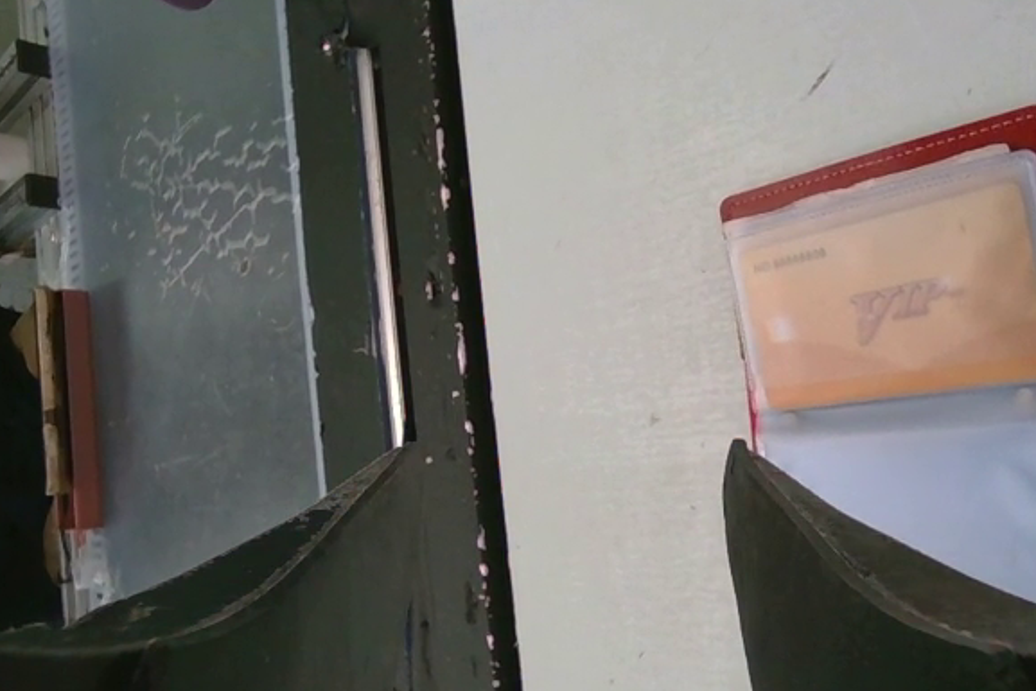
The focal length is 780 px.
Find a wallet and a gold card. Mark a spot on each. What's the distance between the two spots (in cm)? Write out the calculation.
Wallet: at (923, 392), depth ≈ 23.0 cm
Gold card: at (893, 302), depth ≈ 23.2 cm
Offset in the image plane ≈ 2.8 cm
Depth offset = 23.2 - 23.0 = 0.2 cm
Total distance = √(offset in the image plane² + depth offset²) = √(2.8² + 0.2²) = 2.8 cm
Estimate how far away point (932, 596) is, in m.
0.079
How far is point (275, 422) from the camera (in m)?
0.469
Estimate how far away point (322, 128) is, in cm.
42.8
